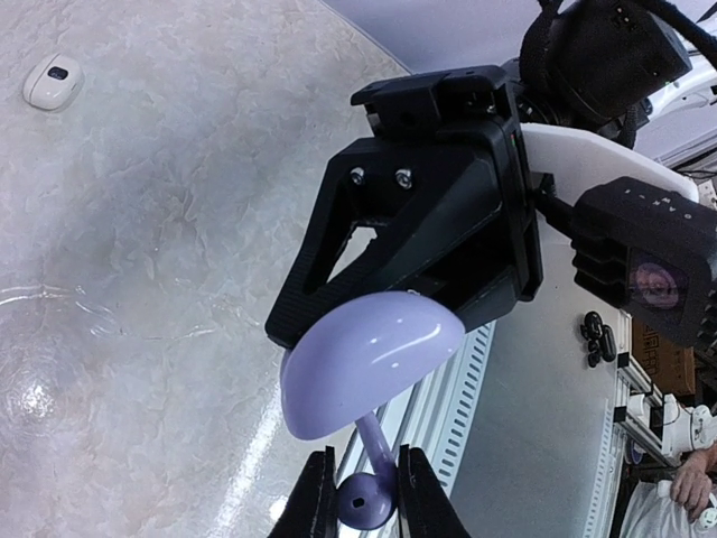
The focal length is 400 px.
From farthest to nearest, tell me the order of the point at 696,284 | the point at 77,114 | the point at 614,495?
1. the point at 614,495
2. the point at 77,114
3. the point at 696,284

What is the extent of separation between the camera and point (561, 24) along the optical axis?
13.9cm

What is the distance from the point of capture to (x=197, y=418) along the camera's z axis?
252mm

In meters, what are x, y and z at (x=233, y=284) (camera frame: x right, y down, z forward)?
(-0.098, 0.011, 0.298)

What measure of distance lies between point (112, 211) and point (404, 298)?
26.7 centimetres

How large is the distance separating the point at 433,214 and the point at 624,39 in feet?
0.392

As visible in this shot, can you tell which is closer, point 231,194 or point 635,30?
point 635,30

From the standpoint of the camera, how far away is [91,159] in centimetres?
25.6

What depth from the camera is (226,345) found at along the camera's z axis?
28.1cm

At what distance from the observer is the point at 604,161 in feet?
0.351

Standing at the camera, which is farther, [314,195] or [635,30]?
[314,195]

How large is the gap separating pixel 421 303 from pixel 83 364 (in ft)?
0.812

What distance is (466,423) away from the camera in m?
0.384

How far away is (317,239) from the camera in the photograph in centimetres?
12.3

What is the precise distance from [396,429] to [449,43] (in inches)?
21.45

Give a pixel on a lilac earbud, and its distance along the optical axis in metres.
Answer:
(369, 500), 0.081 metres

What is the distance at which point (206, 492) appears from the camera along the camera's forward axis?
23.6cm

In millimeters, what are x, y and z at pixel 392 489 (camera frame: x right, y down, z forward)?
(8, 53, 86)
